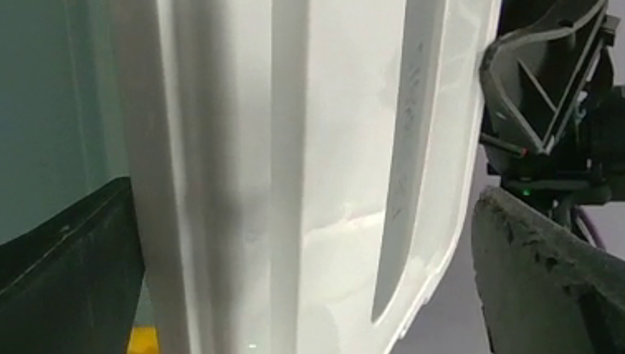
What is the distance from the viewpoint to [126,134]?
4.80 inches

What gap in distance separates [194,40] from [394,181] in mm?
138

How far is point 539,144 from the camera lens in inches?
14.47

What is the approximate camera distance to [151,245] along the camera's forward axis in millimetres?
134

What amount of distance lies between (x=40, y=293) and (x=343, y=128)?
103mm

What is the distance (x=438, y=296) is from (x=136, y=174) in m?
0.786

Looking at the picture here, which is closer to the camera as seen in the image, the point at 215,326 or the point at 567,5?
the point at 215,326

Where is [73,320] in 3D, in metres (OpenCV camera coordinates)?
(-0.033, 0.020, 0.102)

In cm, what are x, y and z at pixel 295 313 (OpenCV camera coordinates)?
(-0.4, 3.2, 17.8)

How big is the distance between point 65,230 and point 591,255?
0.075 m

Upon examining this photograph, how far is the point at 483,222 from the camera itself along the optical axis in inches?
5.19

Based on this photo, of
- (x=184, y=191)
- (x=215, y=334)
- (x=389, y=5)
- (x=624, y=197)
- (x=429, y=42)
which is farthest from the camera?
(x=624, y=197)

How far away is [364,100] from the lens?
190mm

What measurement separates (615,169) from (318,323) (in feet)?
1.013

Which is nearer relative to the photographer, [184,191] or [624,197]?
[184,191]

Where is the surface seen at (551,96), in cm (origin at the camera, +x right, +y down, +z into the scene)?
(12.5, -4.2, 36.9)

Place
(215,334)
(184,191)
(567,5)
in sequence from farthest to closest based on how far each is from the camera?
(567,5) > (215,334) > (184,191)

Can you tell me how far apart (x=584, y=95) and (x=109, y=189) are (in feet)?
1.235

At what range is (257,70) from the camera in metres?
0.123

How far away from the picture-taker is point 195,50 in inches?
4.42

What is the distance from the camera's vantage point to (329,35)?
15.7cm

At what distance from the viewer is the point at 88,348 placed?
0.109 metres

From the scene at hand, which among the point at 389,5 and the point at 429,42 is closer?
the point at 389,5
